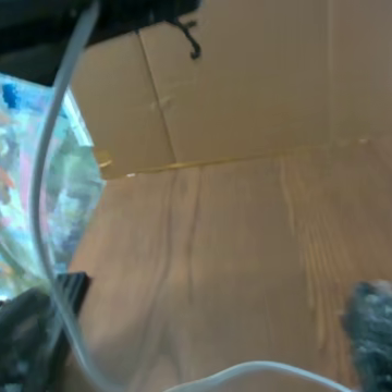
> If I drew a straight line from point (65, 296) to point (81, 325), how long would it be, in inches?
2.4 in
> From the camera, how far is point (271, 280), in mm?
579 mm
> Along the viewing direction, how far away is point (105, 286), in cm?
64.9 cm
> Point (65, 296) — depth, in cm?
62.2 cm
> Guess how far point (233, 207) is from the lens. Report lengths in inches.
29.7 in
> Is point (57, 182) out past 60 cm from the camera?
yes
